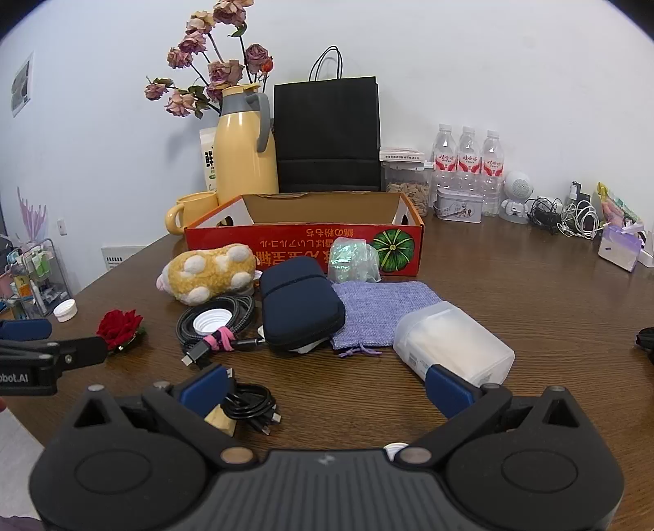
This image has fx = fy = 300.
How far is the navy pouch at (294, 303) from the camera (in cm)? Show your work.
Physical size ≈ 7.0 cm
Edge pixels: (262, 315), (334, 290)
Apparent size = √((334 − 262)² + (315 − 290)²) = 76 px
Distance = focal length × physical size / apparent size = 300 × 7.0 / 76 = 27.6 cm
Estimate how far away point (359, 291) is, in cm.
31.9
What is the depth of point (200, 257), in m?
0.299
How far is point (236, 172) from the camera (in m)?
0.575
